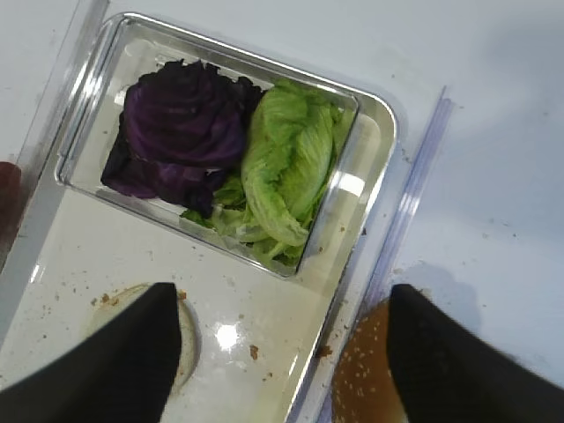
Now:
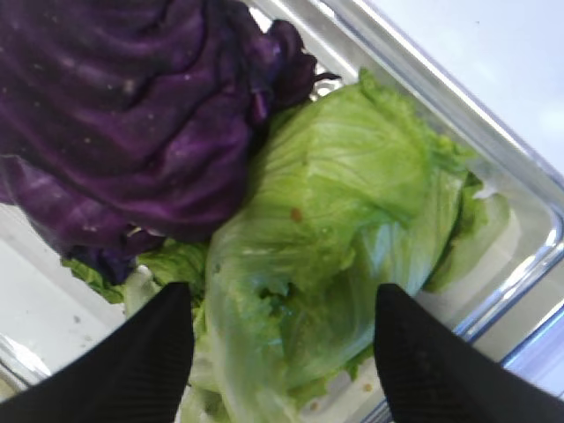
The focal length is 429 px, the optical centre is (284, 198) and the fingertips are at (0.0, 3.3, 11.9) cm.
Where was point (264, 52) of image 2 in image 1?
[237, 88]
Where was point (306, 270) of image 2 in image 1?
[279, 160]
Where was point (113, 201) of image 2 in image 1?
[197, 159]
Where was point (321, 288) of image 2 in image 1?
[288, 166]
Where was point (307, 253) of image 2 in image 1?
[276, 152]
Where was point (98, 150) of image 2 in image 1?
[187, 139]
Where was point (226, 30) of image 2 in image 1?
[221, 85]
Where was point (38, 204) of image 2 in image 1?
[168, 180]
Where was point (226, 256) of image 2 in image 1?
[247, 171]
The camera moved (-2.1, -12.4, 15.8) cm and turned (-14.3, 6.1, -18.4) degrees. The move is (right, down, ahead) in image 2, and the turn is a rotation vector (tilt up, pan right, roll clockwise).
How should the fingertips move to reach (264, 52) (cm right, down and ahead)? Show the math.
Same point in image 1: (237, 88)
Lens distortion: small
Without the rotation = (237, 88) rotated by (14.3, -6.1, 18.4) degrees = (244, -56)
Shift in y = -56 - 52 = -108 px
Pixels from centre = -56 - 198 = -254 px
Depth = (focal length · move down - pixels from centre · move ahead) / shift = (429 · (-12.4) - (-254) · 15.8) / (-108) = (-5319.6 - (-4013.2)) / (-108) = -1306.4 / (-108) = 12.1 cm
Right of the camera = (x - centre x) · depth / focal length = (264 - 284) · 12.1 / 429 = -0.6 cm
Down from the camera = (y - centre y) · depth / focal length = (52 - 198) · 12.1 / 429 = -4.1 cm
From the fingertips = (right, down, depth) - fingertips = (-0.6, -4.1, 12.1) - (0.0, 3.3, 11.9) = (-0.6, -7.4, 0.2) cm
Is that point where the fingertips would close? no
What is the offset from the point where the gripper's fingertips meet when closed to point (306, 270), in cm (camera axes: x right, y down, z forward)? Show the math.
Same point in image 1: (279, 160)
Lens distortion: small
Without the rotation = (279, 160) rotated by (14.3, -6.1, 18.4) degrees = (263, 41)
Shift in y = 41 - 270 = -229 px
Pixels from centre = 41 - 198 = -157 px
Depth = (focal length · move down - pixels from centre · move ahead) / shift = (429 · (-12.4) - (-157) · 15.8) / (-229) = (-5319.6 - (-2480.6)) / (-229) = -2839 / (-229) = 12.4 cm
Right of the camera = (x - centre x) · depth / focal length = (306 - 284) · 12.4 / 429 = 0.6 cm
Down from the camera = (y - centre y) · depth / focal length = (270 - 198) · 12.4 / 429 = 2.1 cm
From the fingertips = (right, down, depth) - fingertips = (0.6, 2.1, 12.4) - (0.0, 3.3, 11.9) = (0.6, -1.2, 0.5) cm
Is that point where the fingertips would close? maybe
